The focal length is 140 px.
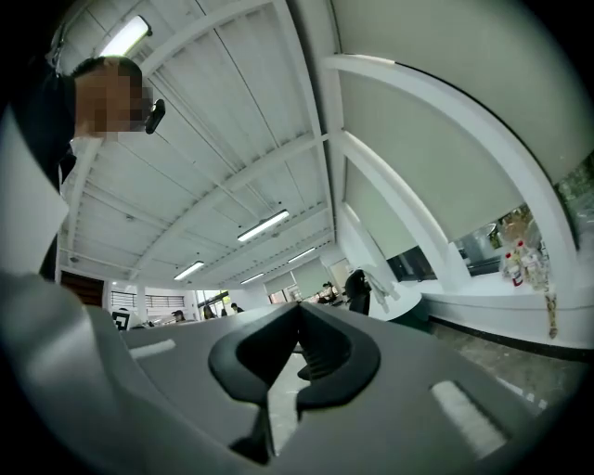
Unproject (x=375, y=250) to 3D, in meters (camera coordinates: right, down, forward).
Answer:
(1.396, 0.280, 2.474)

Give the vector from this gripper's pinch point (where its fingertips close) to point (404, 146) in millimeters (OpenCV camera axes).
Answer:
(796, -739, 724)

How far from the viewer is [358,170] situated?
1.778 meters

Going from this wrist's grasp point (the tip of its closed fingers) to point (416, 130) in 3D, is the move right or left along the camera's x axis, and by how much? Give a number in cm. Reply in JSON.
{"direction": "right", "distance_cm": 77.2}

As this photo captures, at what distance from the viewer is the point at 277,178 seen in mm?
2190

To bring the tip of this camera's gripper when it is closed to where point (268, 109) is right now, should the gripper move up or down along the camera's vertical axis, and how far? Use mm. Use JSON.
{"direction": "up", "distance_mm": 1445}

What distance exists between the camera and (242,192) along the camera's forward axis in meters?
2.119

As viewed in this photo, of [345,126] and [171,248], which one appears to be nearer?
[345,126]

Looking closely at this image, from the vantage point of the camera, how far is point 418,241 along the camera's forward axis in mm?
1040

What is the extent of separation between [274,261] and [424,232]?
4.351 m

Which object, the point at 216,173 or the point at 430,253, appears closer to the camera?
the point at 430,253

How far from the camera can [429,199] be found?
2.840ft

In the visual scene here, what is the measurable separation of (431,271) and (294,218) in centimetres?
287.2

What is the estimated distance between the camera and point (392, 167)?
43.40 inches

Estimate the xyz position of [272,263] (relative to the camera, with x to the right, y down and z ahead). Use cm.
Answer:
(-99.3, 98.1, 468.1)

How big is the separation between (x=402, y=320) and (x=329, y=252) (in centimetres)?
431.3

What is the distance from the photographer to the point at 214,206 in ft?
6.849

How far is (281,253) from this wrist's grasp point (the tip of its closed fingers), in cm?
475.0

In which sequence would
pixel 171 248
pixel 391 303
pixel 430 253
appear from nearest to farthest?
pixel 430 253 < pixel 391 303 < pixel 171 248

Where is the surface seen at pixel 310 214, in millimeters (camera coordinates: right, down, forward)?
(216, -496, 3366)

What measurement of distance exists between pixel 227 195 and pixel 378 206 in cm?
212.4

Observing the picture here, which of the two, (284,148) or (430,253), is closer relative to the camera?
(430,253)

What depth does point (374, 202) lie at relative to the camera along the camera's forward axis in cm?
184.9

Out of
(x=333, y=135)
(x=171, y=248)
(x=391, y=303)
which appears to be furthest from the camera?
(x=171, y=248)

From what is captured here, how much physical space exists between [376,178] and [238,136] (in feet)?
5.245

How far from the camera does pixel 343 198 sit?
9.556 feet

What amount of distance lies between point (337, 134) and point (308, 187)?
130.4 cm
